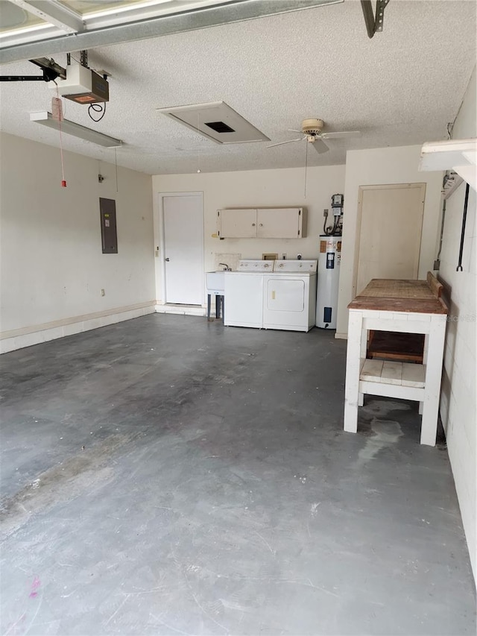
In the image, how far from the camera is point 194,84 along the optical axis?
2.97 m

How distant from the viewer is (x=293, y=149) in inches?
195

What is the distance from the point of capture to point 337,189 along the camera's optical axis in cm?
600

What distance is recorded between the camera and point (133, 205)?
669 centimetres

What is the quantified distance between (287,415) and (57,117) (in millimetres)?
3014

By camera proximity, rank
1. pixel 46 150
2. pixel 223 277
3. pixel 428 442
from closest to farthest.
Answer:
1. pixel 428 442
2. pixel 46 150
3. pixel 223 277

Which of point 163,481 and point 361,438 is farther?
point 361,438

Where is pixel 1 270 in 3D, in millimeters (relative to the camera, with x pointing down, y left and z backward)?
(-561, 2784, -4512)

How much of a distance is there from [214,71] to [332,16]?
0.97 m

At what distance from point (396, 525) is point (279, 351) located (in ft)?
9.99

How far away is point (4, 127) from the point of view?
4227 millimetres

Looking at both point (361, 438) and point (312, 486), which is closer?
point (312, 486)

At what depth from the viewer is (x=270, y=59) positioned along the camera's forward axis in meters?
2.56

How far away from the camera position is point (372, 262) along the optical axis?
5.18 meters

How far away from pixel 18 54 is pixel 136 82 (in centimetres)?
104

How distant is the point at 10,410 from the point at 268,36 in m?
3.23

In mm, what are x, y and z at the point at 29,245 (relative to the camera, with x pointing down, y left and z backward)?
(-911, 2634, -4832)

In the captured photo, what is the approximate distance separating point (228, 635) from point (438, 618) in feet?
2.44

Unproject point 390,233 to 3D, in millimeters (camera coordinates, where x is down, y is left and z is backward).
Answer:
(-1113, -1987, -5023)

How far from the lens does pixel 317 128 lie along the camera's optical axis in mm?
3818

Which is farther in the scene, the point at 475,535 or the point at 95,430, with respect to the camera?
the point at 95,430

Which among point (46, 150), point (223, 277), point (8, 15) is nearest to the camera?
point (8, 15)

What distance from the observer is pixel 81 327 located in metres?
5.73
